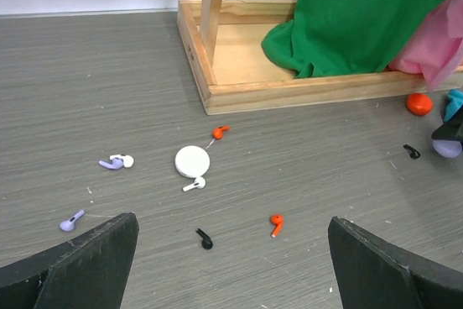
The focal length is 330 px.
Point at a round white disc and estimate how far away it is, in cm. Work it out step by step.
Position in the image: (192, 160)
Edge pixels: (175, 162), (209, 162)
Size in pixels = 209 - 175 = 34 px
Physical size ~ 4.7 cm
Distance = focal length * physical size / size in pixels = 330 * 4.7 / 34 = 45.6 cm
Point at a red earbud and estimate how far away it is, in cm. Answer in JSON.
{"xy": [276, 219], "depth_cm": 45.5}
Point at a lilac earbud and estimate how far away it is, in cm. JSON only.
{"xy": [67, 226], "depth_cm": 39.7}
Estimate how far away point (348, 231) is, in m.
0.124
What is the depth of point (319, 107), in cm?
59.1
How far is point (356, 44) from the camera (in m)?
0.578
